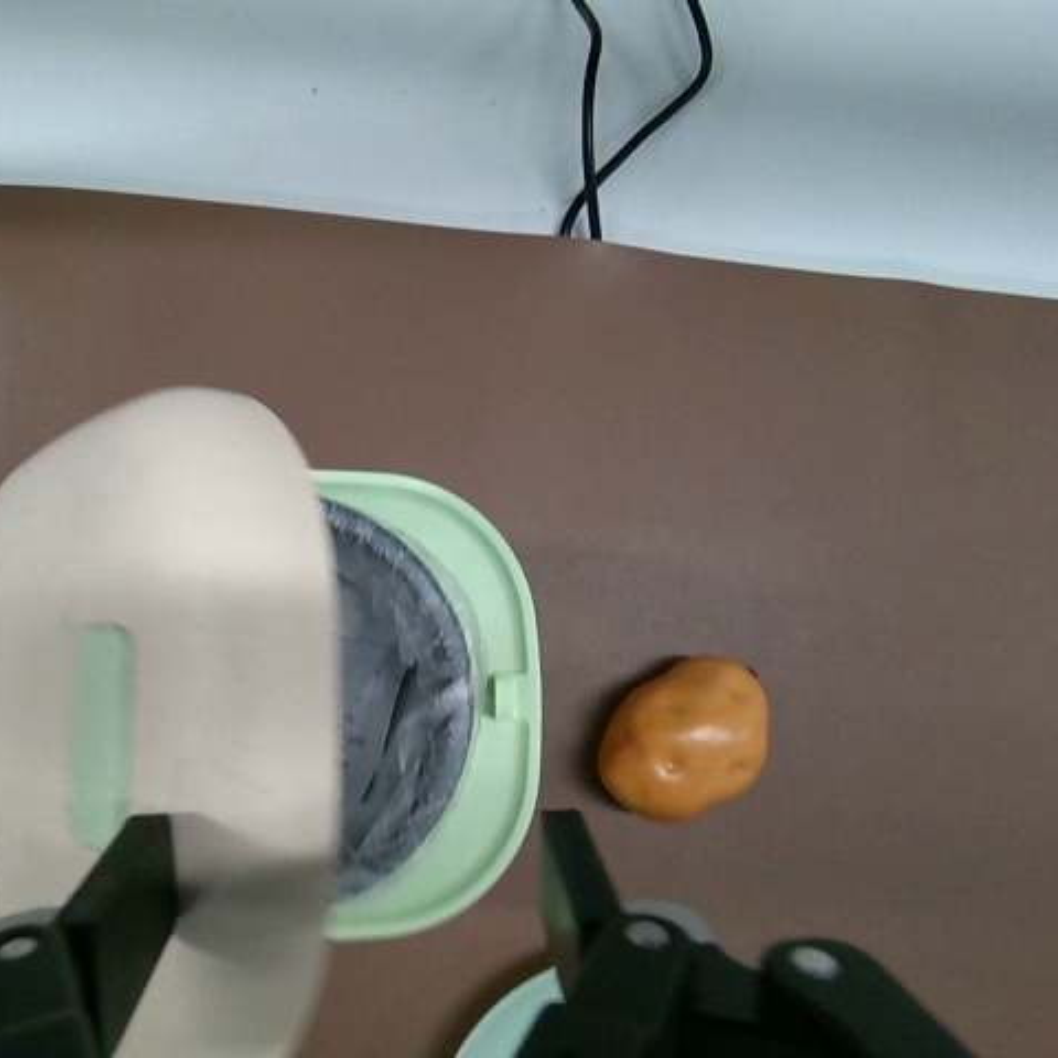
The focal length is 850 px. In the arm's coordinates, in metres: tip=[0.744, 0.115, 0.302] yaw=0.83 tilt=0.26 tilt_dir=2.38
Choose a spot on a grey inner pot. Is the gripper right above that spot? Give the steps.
Grey inner pot: pixel (402, 704)
Where the gripper would land: (364, 822)
Offset right in the image ~ 0.004 m
Offset up in the image ~ 0.013 m
Image right, in the arm's axes = (cos(yaw), sin(yaw)) = (cos(0.83), sin(0.83)) = (0.675, 0.738)
Image up, in the arm's axes = (-sin(yaw), cos(yaw)) = (-0.738, 0.675)
Move = offset right * image right + offset up * image up = 0.004 * (0.675, 0.738) + 0.013 * (-0.738, 0.675) = (-0.007, 0.012) m
Target = tip + move = (0.744, 0.115) + (-0.007, 0.012) = (0.737, 0.127) m
Length of the move = sqrt((-0.007)**2 + 0.012**2) = 0.014 m
Lined up (within 0.02 m)? 0.014 < 0.02, so yes
